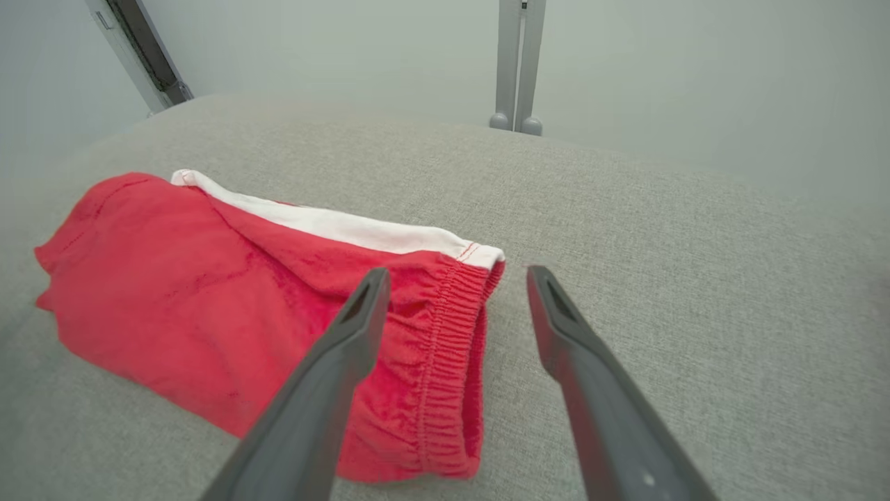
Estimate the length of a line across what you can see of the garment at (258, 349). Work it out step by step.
Actual span ≈ 13.5 cm
Endpoints: (238, 436), (292, 205)
Apparent span = √((292 - 238)² + (436 - 205)²) = 237 px
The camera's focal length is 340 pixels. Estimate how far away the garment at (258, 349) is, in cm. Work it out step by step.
Depth = focal length × actual span / apparent span = 340 × 13.5 / 237 = 19.4 cm
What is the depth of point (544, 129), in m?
0.686
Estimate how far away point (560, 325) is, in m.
0.083
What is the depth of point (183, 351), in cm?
18.6
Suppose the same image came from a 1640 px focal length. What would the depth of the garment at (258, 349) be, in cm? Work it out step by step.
Depth = focal length × actual span / apparent span = 1640 × 13.5 / 237 = 93.4 cm
